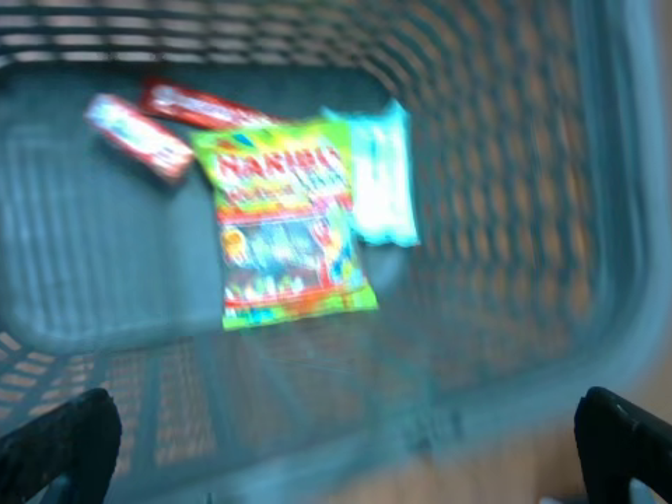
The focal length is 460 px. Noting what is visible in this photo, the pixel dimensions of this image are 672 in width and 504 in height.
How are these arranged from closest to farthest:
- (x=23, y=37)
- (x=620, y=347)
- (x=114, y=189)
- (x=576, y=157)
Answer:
(x=620, y=347) < (x=576, y=157) < (x=23, y=37) < (x=114, y=189)

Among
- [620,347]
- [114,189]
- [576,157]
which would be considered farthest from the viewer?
[114,189]

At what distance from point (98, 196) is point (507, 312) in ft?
1.113

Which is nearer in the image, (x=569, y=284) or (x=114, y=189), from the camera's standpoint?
(x=569, y=284)

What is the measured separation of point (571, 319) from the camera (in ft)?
0.928

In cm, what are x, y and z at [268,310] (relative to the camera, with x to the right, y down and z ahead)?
(-5.9, 5.1, 40.2)

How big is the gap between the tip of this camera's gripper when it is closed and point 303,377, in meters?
0.191

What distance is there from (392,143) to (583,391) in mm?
279

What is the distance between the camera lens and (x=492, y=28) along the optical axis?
32.0 centimetres

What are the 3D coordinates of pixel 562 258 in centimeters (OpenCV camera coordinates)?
(15.2, 0.4, 30.0)

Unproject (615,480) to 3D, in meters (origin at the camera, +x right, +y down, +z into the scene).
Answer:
(0.051, 0.042, 0.081)

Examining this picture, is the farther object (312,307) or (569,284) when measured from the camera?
(312,307)

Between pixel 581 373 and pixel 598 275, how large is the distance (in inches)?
2.68

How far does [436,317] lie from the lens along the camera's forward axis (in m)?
0.369

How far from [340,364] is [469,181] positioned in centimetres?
18.7

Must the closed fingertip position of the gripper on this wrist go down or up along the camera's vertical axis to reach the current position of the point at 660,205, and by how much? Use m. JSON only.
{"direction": "up", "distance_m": 0.061}

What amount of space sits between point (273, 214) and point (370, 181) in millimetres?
97

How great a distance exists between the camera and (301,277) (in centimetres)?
40.8

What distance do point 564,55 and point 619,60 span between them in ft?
0.114

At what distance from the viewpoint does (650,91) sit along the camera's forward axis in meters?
0.247

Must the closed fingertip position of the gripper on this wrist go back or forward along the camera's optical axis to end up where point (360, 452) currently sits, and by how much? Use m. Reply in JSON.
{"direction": "forward", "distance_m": 0.101}

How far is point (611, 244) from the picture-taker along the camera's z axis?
0.878 feet

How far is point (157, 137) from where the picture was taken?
346 mm

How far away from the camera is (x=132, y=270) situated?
1.266ft

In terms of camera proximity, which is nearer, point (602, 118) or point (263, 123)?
point (602, 118)

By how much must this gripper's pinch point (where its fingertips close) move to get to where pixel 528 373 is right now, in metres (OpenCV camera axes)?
(0.104, 0.033, 0.152)

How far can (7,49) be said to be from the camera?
1.074 ft
